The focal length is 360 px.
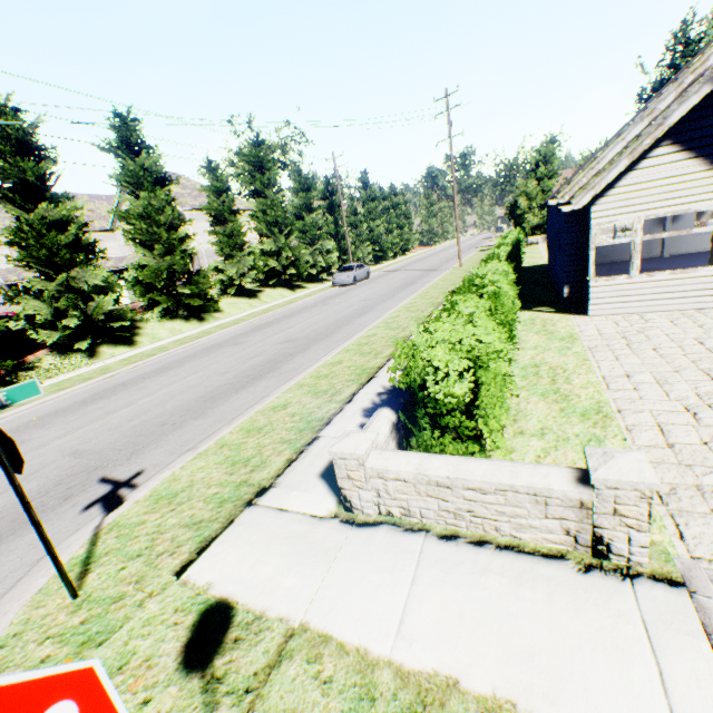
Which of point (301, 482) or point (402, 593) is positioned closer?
point (402, 593)

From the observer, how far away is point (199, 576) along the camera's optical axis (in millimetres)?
3730

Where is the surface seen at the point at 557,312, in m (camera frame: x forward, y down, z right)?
(11.37, -1.40, 6.41)

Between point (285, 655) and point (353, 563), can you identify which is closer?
point (285, 655)

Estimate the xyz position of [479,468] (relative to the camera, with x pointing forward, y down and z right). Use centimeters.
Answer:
(349, 110, 121)

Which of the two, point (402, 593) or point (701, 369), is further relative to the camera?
point (701, 369)

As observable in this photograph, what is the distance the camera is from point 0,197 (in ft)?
47.6

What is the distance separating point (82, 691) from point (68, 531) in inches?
220

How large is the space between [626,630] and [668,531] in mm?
1327

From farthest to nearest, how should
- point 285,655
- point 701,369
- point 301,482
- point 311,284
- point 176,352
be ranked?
1. point 311,284
2. point 176,352
3. point 701,369
4. point 301,482
5. point 285,655

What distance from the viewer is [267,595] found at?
3383mm

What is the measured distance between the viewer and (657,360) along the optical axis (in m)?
6.93

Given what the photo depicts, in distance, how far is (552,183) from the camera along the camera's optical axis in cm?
3884

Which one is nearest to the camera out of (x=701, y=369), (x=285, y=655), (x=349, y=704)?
(x=349, y=704)

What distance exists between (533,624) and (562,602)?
0.33 metres

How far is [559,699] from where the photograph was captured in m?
2.30

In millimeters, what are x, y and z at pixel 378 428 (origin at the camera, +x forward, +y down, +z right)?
(4586, 924, 279)

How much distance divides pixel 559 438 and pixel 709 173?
837 centimetres

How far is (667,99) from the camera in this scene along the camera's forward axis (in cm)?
877

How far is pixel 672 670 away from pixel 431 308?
13.2m

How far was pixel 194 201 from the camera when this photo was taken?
31.8 m

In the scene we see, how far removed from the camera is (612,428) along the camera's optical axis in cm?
511

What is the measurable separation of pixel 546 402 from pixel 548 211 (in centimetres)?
1480
